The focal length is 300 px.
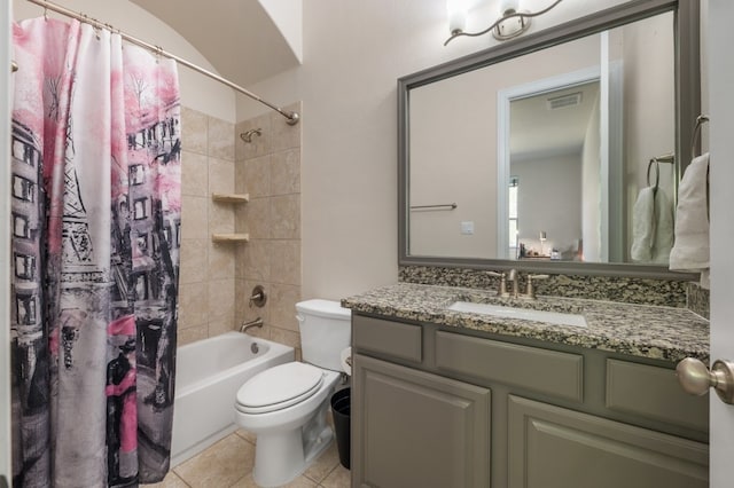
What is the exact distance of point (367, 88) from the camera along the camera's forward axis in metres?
1.74

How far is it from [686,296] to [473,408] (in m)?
0.83

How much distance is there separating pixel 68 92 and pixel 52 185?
325 millimetres

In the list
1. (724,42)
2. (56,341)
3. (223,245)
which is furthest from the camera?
(223,245)

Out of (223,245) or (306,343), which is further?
(223,245)

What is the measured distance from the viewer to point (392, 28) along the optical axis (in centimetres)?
164

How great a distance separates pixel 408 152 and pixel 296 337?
1.40 meters

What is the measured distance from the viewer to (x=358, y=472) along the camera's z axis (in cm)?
123

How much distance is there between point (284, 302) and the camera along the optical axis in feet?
6.95

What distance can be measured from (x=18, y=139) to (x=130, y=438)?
1082 mm

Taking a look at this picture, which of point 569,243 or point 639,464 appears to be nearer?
point 639,464

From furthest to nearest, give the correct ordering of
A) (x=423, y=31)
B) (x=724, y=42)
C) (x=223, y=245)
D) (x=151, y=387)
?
(x=223, y=245), (x=423, y=31), (x=151, y=387), (x=724, y=42)

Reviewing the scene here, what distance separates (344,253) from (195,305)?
1184 millimetres

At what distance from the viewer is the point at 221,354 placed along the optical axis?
2230 mm

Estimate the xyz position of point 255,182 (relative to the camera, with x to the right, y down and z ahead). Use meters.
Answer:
(-0.83, -0.46, 2.26)

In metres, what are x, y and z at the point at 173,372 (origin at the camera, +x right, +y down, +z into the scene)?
(-0.81, 0.54, 1.28)

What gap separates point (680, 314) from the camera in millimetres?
993

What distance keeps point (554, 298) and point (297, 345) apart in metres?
1.57

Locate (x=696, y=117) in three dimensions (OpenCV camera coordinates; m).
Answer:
(1.08, -0.42, 1.00)

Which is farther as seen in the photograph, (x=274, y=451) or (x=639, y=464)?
(x=274, y=451)

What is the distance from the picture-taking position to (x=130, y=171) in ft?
3.87

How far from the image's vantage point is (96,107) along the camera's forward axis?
3.59 ft

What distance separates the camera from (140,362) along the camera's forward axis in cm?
120
